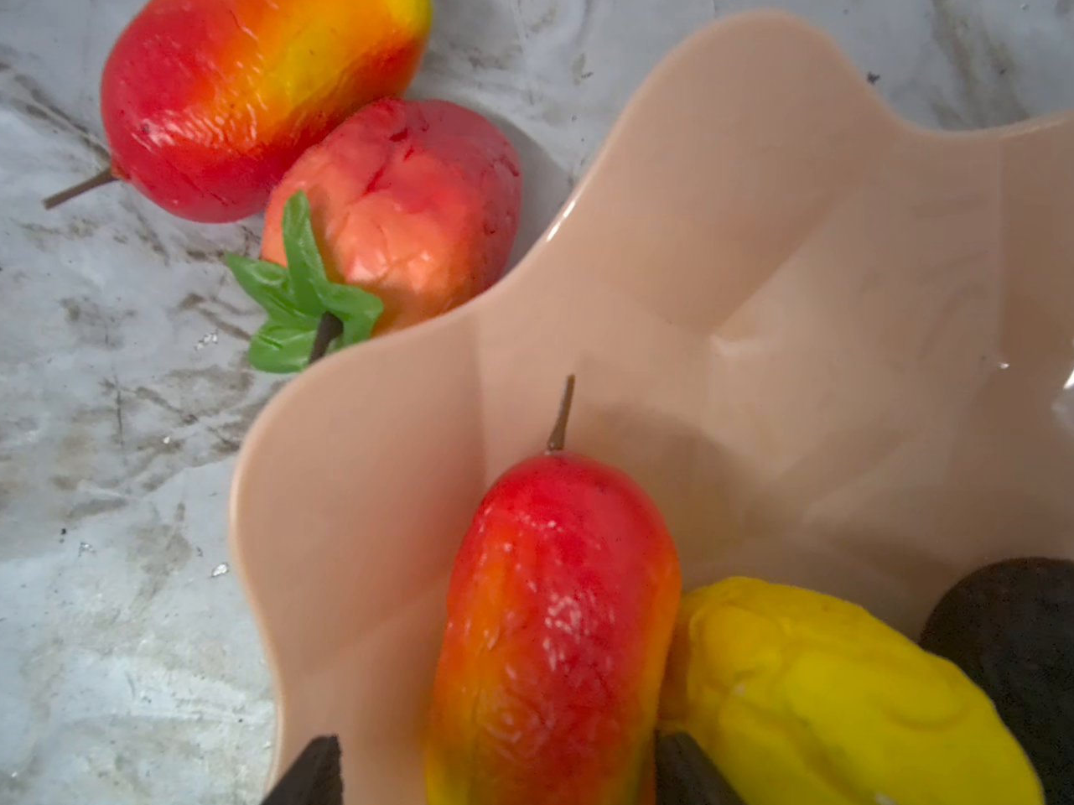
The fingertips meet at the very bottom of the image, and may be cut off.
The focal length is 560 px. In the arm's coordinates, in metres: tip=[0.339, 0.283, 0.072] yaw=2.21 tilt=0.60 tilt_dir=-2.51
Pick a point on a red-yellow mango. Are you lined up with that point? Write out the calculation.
Red-yellow mango: pixel (550, 686)
Going straight down, the gripper lands at: (506, 767)
Gap right in the image ≈ 0.007 m
Gap up in the image ≈ 0.015 m
Image right, in the arm's axes = (cos(yaw), sin(yaw)) = (cos(2.21), sin(2.21)) = (-0.597, 0.803)
Image up, in the arm's axes = (-sin(yaw), cos(yaw)) = (-0.803, -0.597)
Move = gap right × image right + gap up × image up = 0.007 × (-0.597, 0.803) + 0.015 × (-0.803, -0.597) = (-0.016, -0.003) m
Goal = tip + move = (0.339, 0.283) + (-0.016, -0.003) = (0.323, 0.280) m
Distance to move = √((-0.016)² + (-0.003)²) = 0.016 m
Lined up (within 0.02 m)? 0.016 < 0.02, so yes
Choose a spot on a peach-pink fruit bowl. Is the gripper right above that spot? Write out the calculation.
Peach-pink fruit bowl: pixel (798, 249)
Going straight down, the gripper lands at: (506, 767)
Gap right in the image ≈ 0.062 m
Gap up in the image ≈ 0.092 m
Image right, in the arm's axes = (cos(yaw), sin(yaw)) = (cos(2.21), sin(2.21)) = (-0.597, 0.803)
Image up, in the arm's axes = (-sin(yaw), cos(yaw)) = (-0.803, -0.597)
Move = gap right × image right + gap up × image up = 0.062 × (-0.597, 0.803) + 0.092 × (-0.803, -0.597) = (-0.111, -0.005) m
Goal = tip + move = (0.339, 0.283) + (-0.111, -0.005) = (0.228, 0.278) m
Distance to move = √((-0.111)² + (-0.005)²) = 0.111 m
Lined up (within 0.02 m)? 0.111 ≥ 0.02, so no
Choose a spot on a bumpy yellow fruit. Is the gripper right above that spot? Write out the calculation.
Bumpy yellow fruit: pixel (841, 729)
Going straight down, the gripper lands at: (506, 767)
Gap right in the image ≈ 0.052 m
Gap up in the image ≈ 0.008 m
Image right, in the arm's axes = (cos(yaw), sin(yaw)) = (cos(2.21), sin(2.21)) = (-0.597, 0.803)
Image up, in the arm's axes = (-sin(yaw), cos(yaw)) = (-0.803, -0.597)
Move = gap right × image right + gap up × image up = 0.052 × (-0.597, 0.803) + 0.008 × (-0.803, -0.597) = (-0.037, 0.037) m
Goal = tip + move = (0.339, 0.283) + (-0.037, 0.037) = (0.302, 0.320) m
Distance to move = √((-0.037)² + 0.037²) = 0.052 m
Lined up (within 0.02 m)? 0.052 ≥ 0.02, so no
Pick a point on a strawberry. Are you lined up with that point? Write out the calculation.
Strawberry: pixel (407, 206)
Going straight down, the gripper lands at: (506, 767)
Gap right in the image ≈ -0.019 m
Gap up in the image ≈ 0.097 m
Image right, in the arm's axes = (cos(yaw), sin(yaw)) = (cos(2.21), sin(2.21)) = (-0.597, 0.803)
Image up, in the arm's axes = (-sin(yaw), cos(yaw)) = (-0.803, -0.597)
Move = gap right × image right + gap up × image up = -0.019 × (-0.597, 0.803) + 0.097 × (-0.803, -0.597) = (-0.067, -0.073) m
Goal = tip + move = (0.339, 0.283) + (-0.067, -0.073) = (0.272, 0.210) m
Distance to move = √((-0.067)² + (-0.073)²) = 0.099 m
Lined up (within 0.02 m)? 0.099 ≥ 0.02, so no
